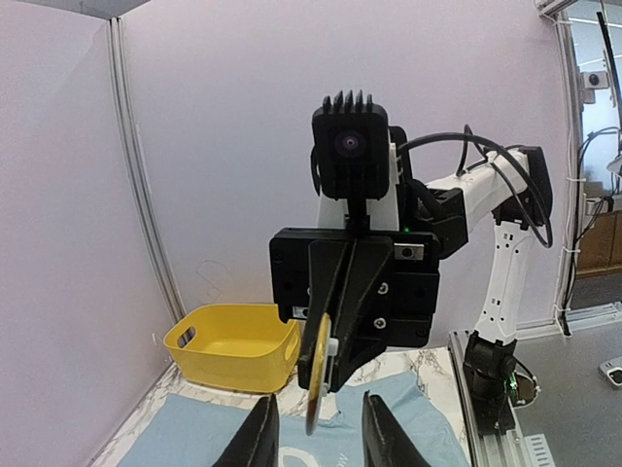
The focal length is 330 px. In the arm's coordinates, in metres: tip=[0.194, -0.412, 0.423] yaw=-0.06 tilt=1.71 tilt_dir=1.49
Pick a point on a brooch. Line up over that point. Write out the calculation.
Brooch: at (317, 375)
Going straight down, the gripper lands: below the image
Error right in the image ≈ 0.000 m
Error up in the image ≈ 0.018 m
Image right, in the arm's axes = (cos(yaw), sin(yaw)) = (cos(-0.06), sin(-0.06)) = (0.998, -0.060)
Image up, in the arm's axes = (-sin(yaw), cos(yaw)) = (0.060, 0.998)
Move = error right × image right + error up × image up = 0.000 × (0.998, -0.060) + 0.018 × (0.060, 0.998) = (0.001, 0.018) m
Goal = tip + move = (0.194, -0.412) + (0.001, 0.018) = (0.195, -0.394) m
Length of the move = √(0.001² + 0.018²) = 0.018 m
Lined up to begin with (within 0.02 m)? 0.018 < 0.02, so yes
